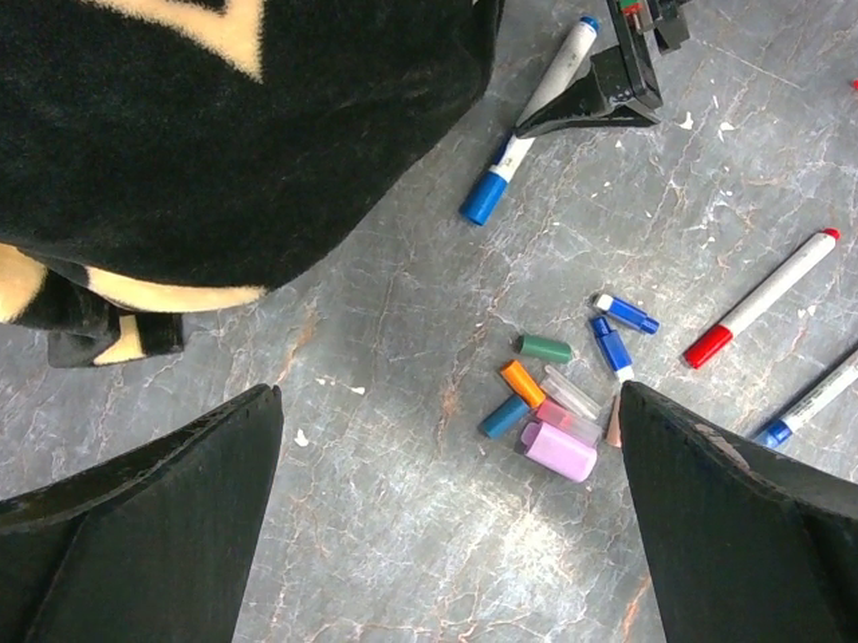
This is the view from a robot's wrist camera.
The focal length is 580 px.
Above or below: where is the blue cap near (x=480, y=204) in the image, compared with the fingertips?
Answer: above
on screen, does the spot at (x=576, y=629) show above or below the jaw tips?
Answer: below
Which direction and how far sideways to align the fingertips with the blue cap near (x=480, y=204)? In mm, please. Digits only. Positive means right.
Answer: 18
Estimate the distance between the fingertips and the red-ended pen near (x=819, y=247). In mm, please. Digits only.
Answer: 315
